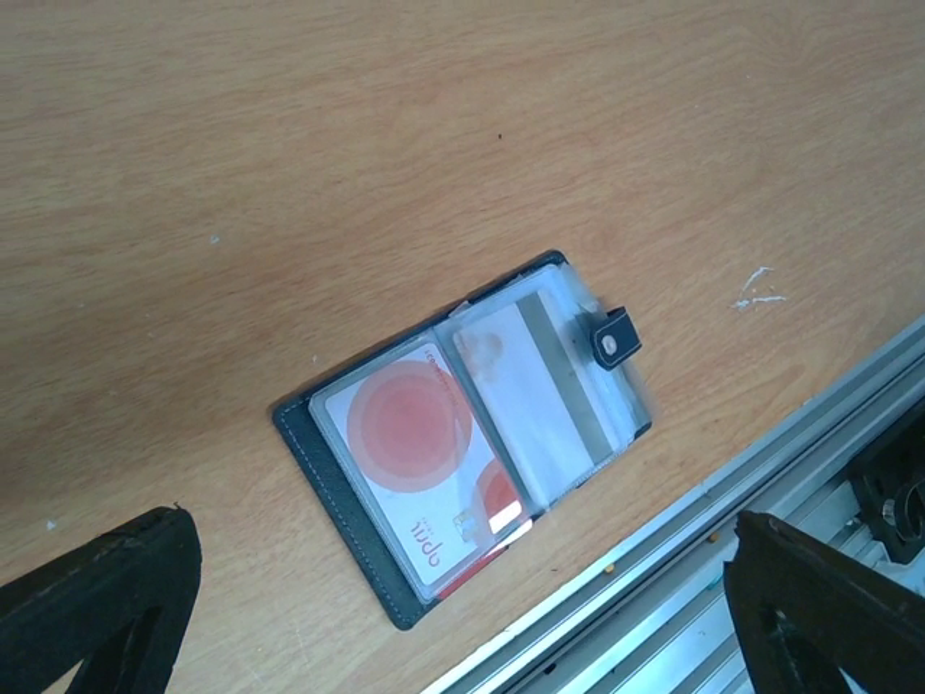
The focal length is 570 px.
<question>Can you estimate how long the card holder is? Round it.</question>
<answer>about 16 centimeters</answer>
